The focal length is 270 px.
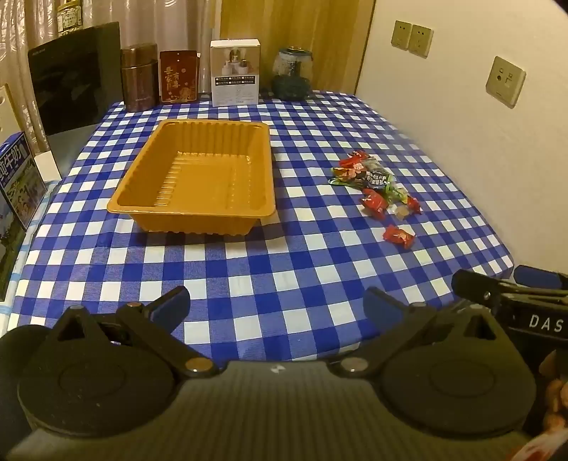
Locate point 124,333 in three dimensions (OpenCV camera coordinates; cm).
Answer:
(-5.3, 3.8, 7.6)

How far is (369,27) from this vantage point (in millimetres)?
706

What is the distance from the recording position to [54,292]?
0.250 m

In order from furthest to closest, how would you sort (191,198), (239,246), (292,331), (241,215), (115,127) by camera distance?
(115,127) > (191,198) > (239,246) > (241,215) > (292,331)

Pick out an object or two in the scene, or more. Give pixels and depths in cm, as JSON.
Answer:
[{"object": "snacks", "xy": [373, 181], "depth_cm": 45.0}, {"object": "orange tray", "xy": [194, 213], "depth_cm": 29.8}]

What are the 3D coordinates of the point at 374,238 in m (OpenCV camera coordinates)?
(0.150, 0.022, 0.385)

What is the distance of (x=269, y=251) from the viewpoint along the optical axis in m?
0.350

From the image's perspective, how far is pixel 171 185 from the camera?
0.430 meters

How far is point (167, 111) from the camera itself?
64.7 centimetres

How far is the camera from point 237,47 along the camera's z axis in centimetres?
58.0

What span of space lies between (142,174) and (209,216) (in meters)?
0.158

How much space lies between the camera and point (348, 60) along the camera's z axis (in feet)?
2.611

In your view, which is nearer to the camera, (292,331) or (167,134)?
(292,331)

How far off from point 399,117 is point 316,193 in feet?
1.580

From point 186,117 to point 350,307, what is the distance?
1.954 feet

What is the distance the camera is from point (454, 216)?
44.9 cm

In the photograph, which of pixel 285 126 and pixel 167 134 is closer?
pixel 167 134

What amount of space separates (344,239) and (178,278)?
23.5 cm
